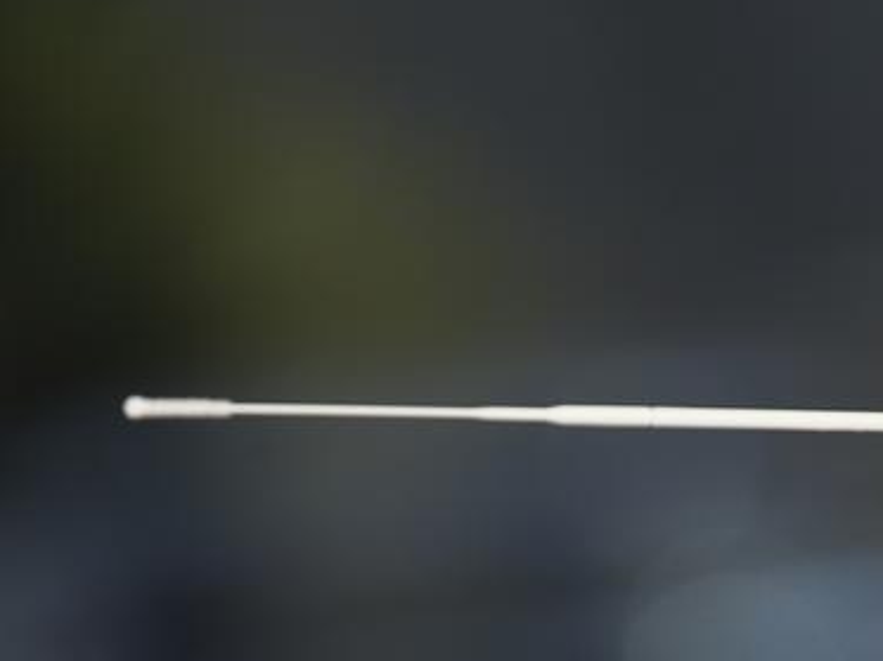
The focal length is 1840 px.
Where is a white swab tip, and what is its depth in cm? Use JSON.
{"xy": [176, 408], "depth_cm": 24.8}
